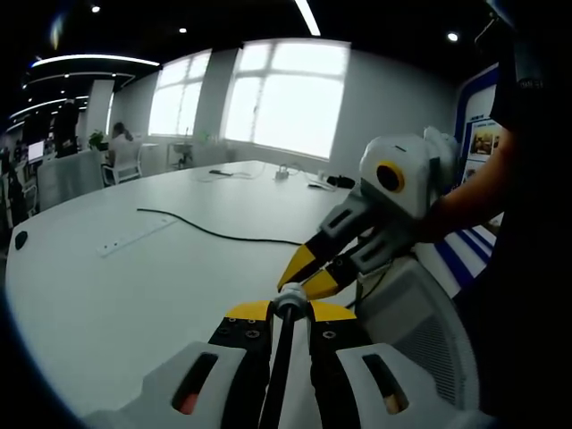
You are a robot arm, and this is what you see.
Input: What's farther from the viewpoint: pixel (x=382, y=195) or the gland seen at (x=290, y=302)?
Output: Pixel (x=382, y=195)
Input: What is the true 3D distance from pixel (x=420, y=330) to the gland seen at (x=290, y=302) (centimeters)?
Output: Around 26.0 cm
Input: Between pixel (x=174, y=89) and pixel (x=343, y=164), which is nearer the lens?
Output: Pixel (x=343, y=164)
Input: Work out how far pixel (x=382, y=195) is from pixel (x=284, y=147). (in centimeters)
Output: Around 252.7 cm
Input: How far does pixel (x=320, y=76) lie from the point of view of this shot (centimeters)?
Output: Around 198.3 cm
Input: Give the 3D distance separating pixel (x=343, y=164) and pixel (x=174, y=89). (in centimeters)
Output: Around 386.7 cm
Input: how far is it pixel (x=212, y=271) to pixel (x=320, y=76)
(in centimeters)
Output: Around 261.6 cm
Input: Depth comparison between pixel (x=212, y=271) and pixel (x=420, y=330): which is farther?
Output: Pixel (x=212, y=271)
